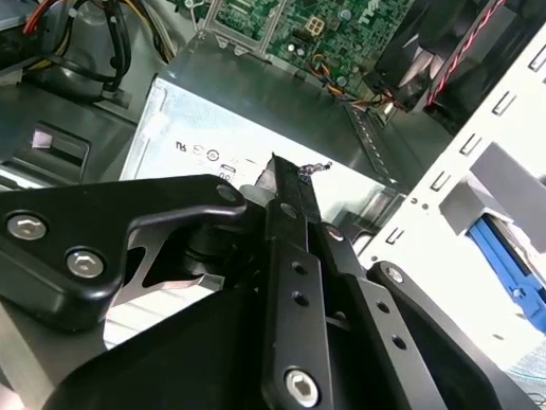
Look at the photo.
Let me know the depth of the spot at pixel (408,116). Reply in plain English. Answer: The camera is separated from the spot at pixel (408,116) by 28.7 centimeters.
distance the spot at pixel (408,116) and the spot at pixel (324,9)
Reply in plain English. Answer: Measured in 3D, the distance from the spot at pixel (408,116) to the spot at pixel (324,9) is 10.2 centimeters.
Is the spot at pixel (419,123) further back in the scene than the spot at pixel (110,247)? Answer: Yes
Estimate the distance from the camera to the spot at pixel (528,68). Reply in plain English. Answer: From where the picture was taken, the spot at pixel (528,68) is about 18.2 centimeters away.
